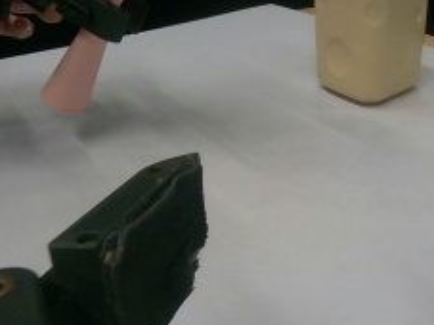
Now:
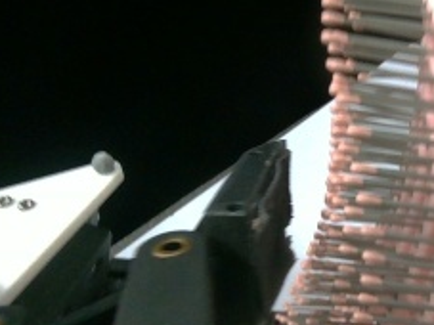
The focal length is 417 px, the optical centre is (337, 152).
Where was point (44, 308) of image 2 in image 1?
out of view
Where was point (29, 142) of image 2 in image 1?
out of view
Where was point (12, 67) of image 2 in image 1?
out of view
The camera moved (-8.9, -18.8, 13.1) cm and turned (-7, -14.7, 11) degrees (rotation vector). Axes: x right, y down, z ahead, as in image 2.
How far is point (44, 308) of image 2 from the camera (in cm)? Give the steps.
Match in image 1: out of view, so can't triangulate
Estimated depth ≈ 13.0 cm
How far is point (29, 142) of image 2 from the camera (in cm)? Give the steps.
Match in image 1: out of view, so can't triangulate
Estimated depth ≈ 90.4 cm
